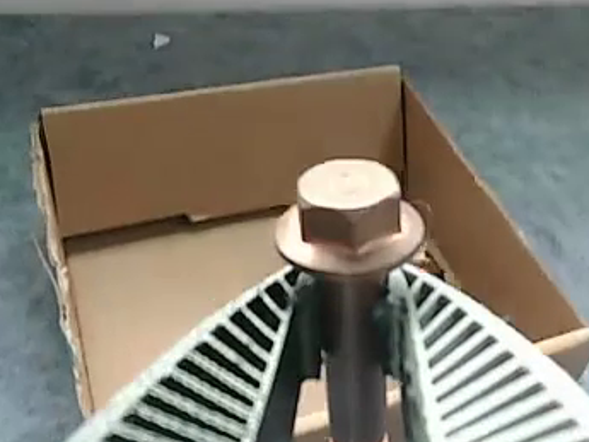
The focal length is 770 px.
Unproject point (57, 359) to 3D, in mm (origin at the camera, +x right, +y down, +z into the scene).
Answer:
(-82, 48, 286)

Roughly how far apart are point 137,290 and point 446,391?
0.745 ft

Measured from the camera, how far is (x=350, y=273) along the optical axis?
11.0 centimetres

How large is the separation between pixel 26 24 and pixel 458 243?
0.274m

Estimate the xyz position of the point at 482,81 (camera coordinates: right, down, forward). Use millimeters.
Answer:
(109, -81, 434)

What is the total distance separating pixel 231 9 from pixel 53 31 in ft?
0.334

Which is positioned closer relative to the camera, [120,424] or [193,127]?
[120,424]

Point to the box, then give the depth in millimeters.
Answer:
[226,147], 321 millimeters

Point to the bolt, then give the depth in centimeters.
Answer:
[349, 403], 12.5 centimeters

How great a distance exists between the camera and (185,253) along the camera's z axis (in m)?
0.321

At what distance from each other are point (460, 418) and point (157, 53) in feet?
1.214

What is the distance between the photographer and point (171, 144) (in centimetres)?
31.4

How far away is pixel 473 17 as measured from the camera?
485 millimetres

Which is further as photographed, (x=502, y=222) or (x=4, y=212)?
(x=4, y=212)

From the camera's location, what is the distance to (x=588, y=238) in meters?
0.347

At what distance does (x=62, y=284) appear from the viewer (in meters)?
0.243

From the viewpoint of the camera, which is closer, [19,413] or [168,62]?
[19,413]

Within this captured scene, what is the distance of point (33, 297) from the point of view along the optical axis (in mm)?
305

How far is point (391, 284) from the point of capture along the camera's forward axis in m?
0.119
